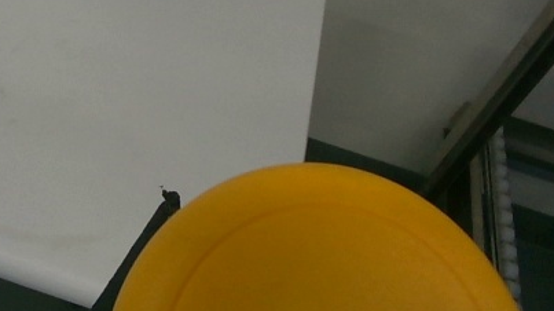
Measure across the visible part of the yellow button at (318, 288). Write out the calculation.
True size ≈ 5.1 cm
Endpoints: (123, 288), (506, 288)
Size in pixels = 506 − 123 = 383 px
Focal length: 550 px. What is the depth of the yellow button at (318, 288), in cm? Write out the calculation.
Distance = focal length × true size ÷ size in pixels = 550 × 5.1 ÷ 383 = 7.3 cm
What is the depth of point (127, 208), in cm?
39.4
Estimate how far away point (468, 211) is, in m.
1.006
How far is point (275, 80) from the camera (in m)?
0.532
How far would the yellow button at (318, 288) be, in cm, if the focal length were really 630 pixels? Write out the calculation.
Distance = focal length × true size ÷ size in pixels = 630 × 5.1 ÷ 383 = 8.4 cm
